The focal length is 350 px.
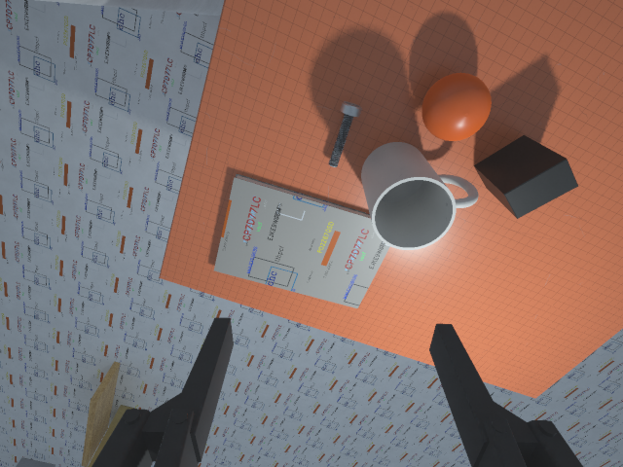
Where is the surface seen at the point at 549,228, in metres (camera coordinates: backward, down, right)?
(-0.470, -0.007, 0.321)

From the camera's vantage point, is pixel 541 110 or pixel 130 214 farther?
pixel 130 214

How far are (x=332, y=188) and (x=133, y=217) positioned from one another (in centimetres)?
126.5

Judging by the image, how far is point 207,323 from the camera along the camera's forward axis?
5.775 feet

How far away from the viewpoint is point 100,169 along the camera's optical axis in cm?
135.1

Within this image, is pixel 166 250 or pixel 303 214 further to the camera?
pixel 166 250

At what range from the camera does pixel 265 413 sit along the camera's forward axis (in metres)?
2.144

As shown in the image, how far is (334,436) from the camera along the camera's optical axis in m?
2.248

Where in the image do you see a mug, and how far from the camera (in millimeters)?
[410,202], 437 millimeters

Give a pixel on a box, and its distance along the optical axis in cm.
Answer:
[526, 175], 35.5 cm

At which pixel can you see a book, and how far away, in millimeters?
(298, 242), 478 millimeters

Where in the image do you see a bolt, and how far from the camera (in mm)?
(344,130), 396 mm

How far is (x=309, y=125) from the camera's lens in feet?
1.345

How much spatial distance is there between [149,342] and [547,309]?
1.846 m

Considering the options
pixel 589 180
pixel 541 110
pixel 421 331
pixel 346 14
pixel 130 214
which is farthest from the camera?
pixel 130 214

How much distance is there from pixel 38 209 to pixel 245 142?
4.830 feet

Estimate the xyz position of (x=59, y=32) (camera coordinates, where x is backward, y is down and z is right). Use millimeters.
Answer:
(-1114, -641, -803)

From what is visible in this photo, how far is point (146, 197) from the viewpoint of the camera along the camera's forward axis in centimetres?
140.5

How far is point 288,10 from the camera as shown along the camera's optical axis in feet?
1.154

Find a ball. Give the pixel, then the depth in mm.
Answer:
(456, 106), 334 mm

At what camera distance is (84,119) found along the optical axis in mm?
1253

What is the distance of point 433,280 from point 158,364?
73.49 inches
